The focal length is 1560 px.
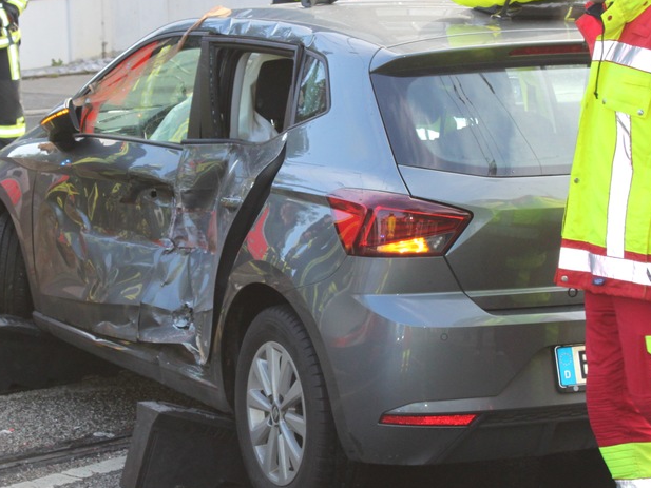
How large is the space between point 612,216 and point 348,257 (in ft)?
2.37

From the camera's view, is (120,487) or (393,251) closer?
(393,251)

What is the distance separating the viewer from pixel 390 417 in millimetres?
4194

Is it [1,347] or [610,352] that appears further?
[1,347]

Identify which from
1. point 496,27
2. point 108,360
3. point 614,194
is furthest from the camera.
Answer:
point 108,360

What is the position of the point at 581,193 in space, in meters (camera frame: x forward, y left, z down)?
(4.09, -0.66, -0.13)

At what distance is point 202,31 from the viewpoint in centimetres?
541

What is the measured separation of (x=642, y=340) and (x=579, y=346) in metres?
0.37

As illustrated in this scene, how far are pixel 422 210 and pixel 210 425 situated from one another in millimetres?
1163

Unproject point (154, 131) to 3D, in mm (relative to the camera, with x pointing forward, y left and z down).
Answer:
(5506, 608, -401)

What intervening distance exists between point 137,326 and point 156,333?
14 cm

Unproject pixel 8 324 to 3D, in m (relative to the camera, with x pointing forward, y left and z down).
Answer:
(6.08, 1.25, 0.32)

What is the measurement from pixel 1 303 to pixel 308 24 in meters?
2.20

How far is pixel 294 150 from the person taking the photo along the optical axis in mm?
4642

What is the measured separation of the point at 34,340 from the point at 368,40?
221 centimetres

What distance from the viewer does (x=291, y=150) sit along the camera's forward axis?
15.3 ft

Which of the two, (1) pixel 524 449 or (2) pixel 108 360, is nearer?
(1) pixel 524 449

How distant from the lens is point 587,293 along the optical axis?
4100mm

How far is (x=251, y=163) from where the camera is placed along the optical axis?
4775 millimetres

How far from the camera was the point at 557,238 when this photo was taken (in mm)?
4299

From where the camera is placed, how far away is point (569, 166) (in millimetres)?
4427

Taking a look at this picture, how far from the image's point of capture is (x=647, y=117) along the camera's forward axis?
13.0 ft

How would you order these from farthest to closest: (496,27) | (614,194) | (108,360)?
(108,360), (496,27), (614,194)
